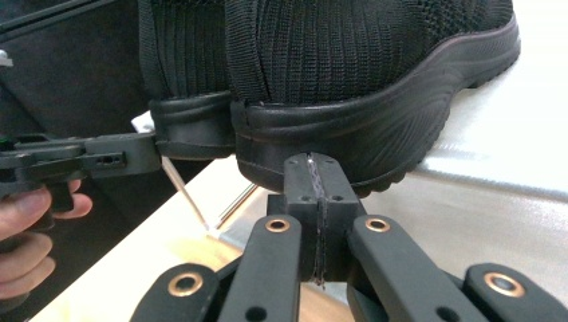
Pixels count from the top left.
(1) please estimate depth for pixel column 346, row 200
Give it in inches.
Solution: 3.0 inches from the camera.
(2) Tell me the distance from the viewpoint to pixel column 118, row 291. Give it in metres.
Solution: About 0.413 metres.
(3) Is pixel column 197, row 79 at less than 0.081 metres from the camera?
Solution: No
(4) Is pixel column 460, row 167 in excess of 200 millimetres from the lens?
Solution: No
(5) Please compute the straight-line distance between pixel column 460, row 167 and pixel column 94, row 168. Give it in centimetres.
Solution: Just about 20.1 centimetres.
